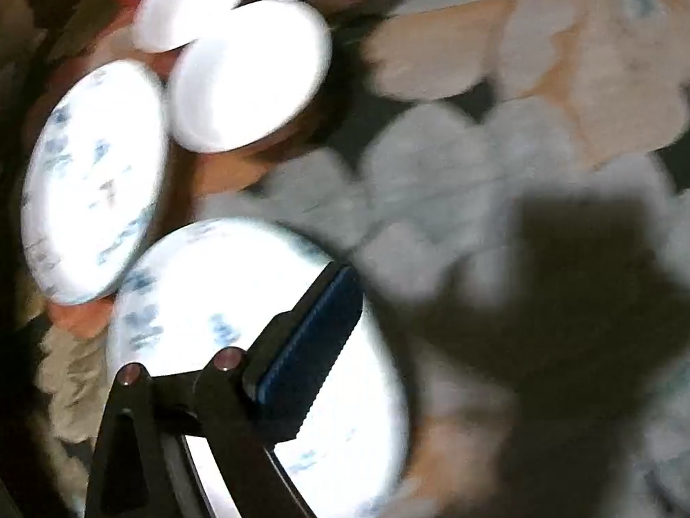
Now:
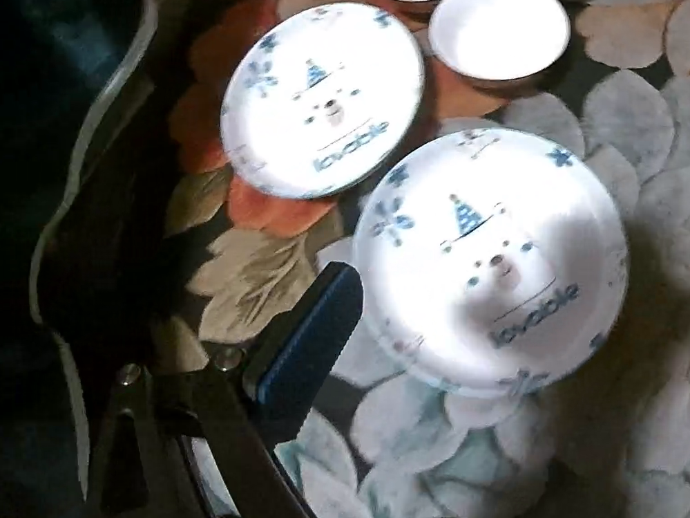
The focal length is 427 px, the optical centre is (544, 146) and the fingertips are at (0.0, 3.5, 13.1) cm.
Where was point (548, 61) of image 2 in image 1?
[295, 110]
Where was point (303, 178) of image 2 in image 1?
[85, 276]
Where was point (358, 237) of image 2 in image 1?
[116, 352]
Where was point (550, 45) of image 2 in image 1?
[300, 85]
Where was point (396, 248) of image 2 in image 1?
[160, 363]
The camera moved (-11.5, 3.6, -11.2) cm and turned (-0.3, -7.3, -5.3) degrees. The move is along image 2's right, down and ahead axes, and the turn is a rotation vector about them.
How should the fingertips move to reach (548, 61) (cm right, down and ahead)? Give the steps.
Same point in image 1: (295, 110)
Lens distortion: too large to triangulate
Estimated depth ≈ 33.3 cm
Right of the camera = (x - centre x) × depth / focal length = (548 - 544) × 33.3 / 427 = 0.3 cm
Down from the camera = (y - centre y) × depth / focal length = (61 - 146) × 33.3 / 427 = -6.6 cm
Offset = (right, down, depth) - fingertips = (0.3, -6.6, 33.3) - (0.0, 3.5, 13.1) = (0.3, -10.1, 20.2) cm
Would closing now pinch that exact spot? no
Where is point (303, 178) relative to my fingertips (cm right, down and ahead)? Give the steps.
Same point in image 1: (85, 276)
Lens distortion: too large to triangulate
Estimated depth ≈ 31.0 cm
Right of the camera ≈ -19.7 cm
Down from the camera ≈ 2.6 cm
Offset = (right, down, depth) - fingertips = (-19.7, 2.6, 31.0) - (0.0, 3.5, 13.1) = (-19.7, -0.9, 17.9) cm
Would closing now pinch that exact spot? no
